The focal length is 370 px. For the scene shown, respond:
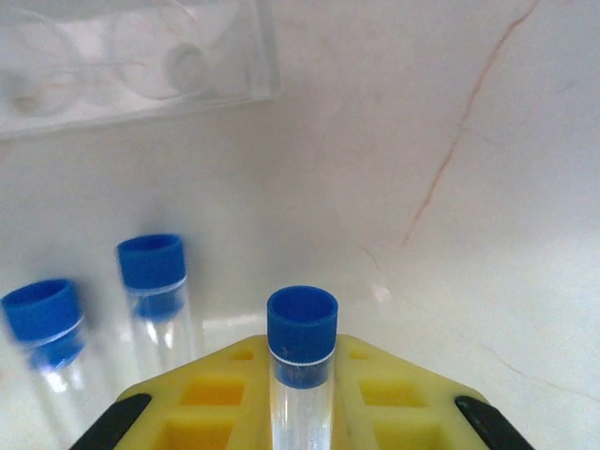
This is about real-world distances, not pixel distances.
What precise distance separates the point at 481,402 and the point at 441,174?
0.06 m

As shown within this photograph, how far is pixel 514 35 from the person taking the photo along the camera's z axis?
0.305ft

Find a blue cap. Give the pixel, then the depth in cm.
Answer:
(302,349), 7.5 cm

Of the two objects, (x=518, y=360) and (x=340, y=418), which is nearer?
(x=340, y=418)

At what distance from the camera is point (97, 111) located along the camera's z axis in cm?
8.7

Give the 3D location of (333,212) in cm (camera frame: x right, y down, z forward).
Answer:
(1.0, -0.3, 10.1)

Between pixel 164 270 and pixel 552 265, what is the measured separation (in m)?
0.12

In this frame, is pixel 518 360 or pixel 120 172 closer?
pixel 120 172

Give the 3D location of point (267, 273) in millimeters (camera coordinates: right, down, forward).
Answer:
(-9, 14, 104)

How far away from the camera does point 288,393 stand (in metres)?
0.08

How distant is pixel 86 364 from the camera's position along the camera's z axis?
10.6 centimetres

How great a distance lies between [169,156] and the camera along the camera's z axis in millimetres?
92

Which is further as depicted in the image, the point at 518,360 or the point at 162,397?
the point at 518,360

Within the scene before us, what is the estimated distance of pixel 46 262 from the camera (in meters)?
0.10

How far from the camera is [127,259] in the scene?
0.281 feet

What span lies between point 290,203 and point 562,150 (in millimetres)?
79

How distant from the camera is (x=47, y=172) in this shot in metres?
0.09

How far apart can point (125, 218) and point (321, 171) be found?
0.172ft
